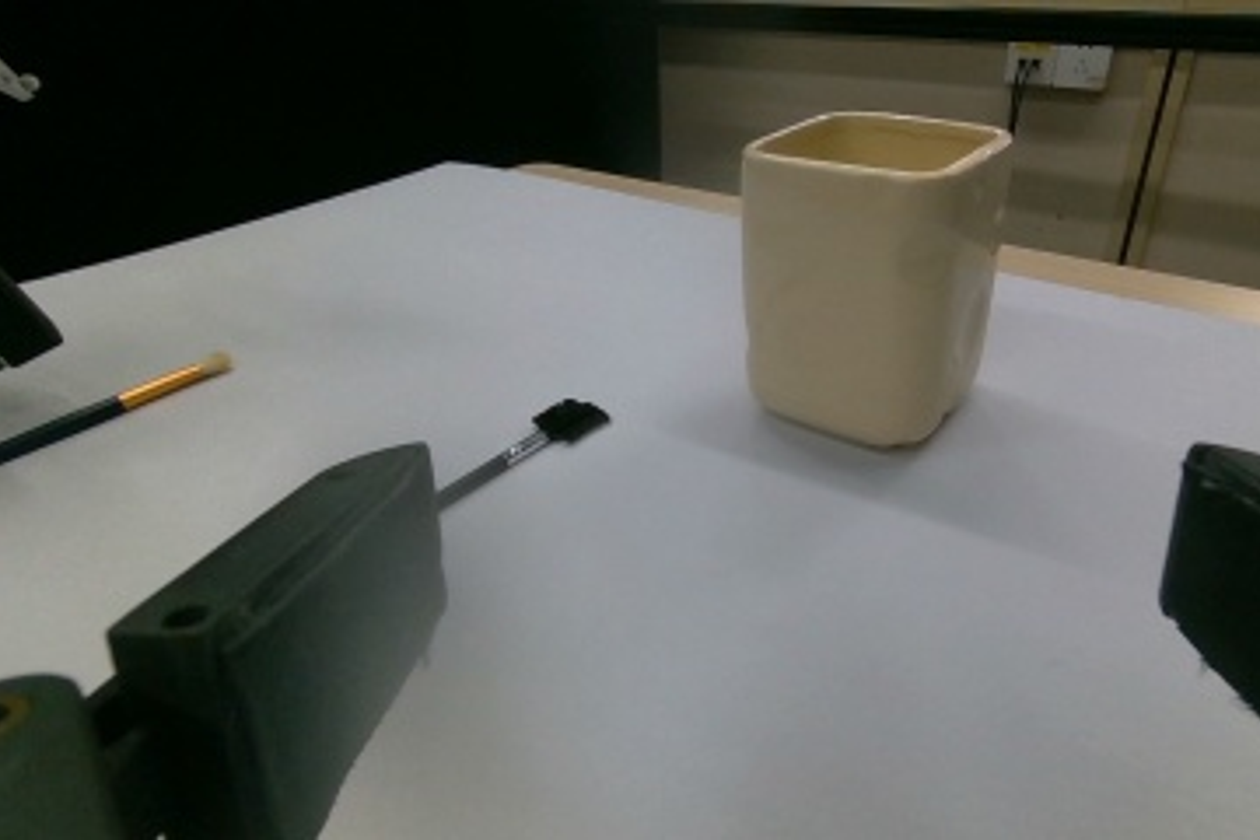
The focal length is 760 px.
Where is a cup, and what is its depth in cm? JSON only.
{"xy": [876, 271], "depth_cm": 25.7}
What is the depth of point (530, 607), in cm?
23.8
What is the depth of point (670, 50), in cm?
171.4
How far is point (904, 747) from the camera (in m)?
0.194
